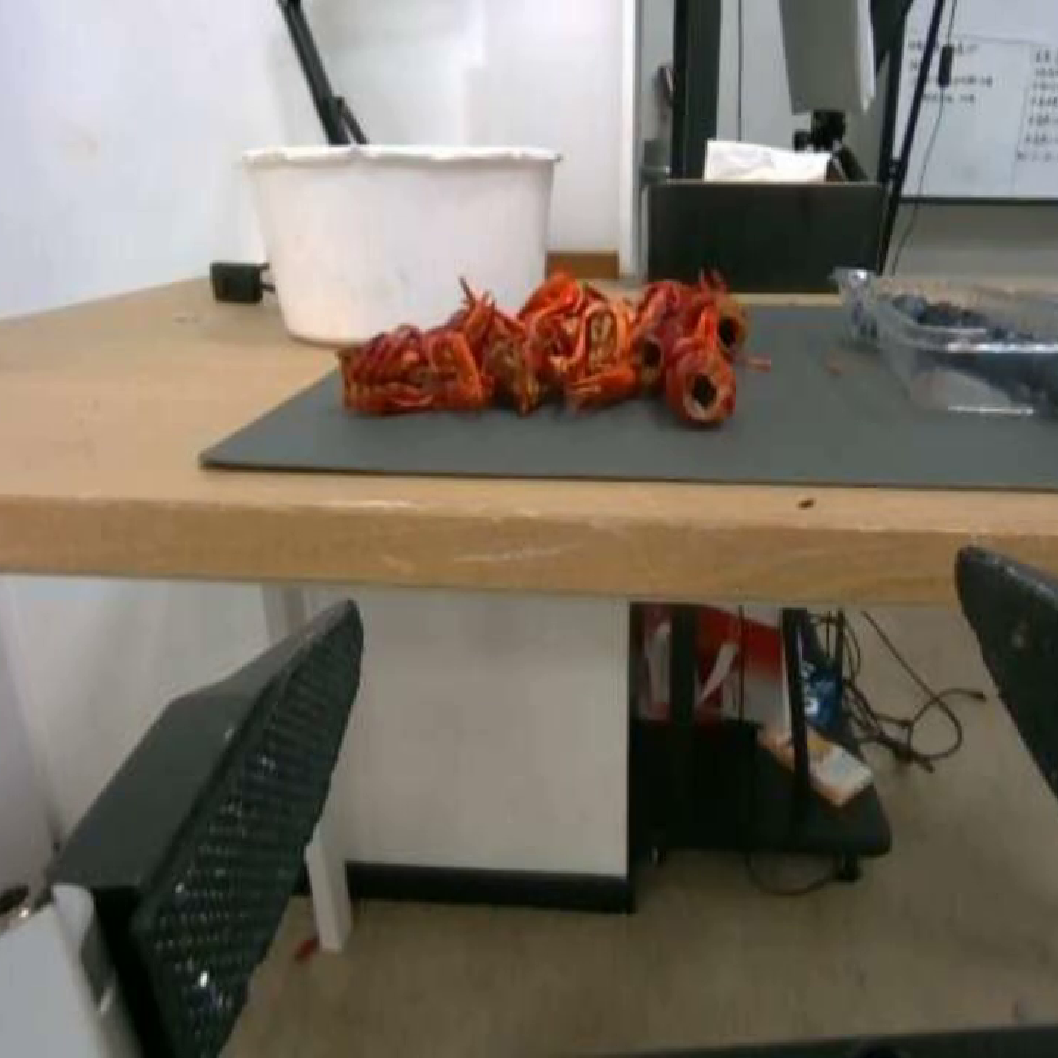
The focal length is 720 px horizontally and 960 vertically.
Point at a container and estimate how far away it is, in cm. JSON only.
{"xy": [372, 229], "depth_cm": 44.1}
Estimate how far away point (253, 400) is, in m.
0.37
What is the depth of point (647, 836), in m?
1.18
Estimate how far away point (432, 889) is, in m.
1.16
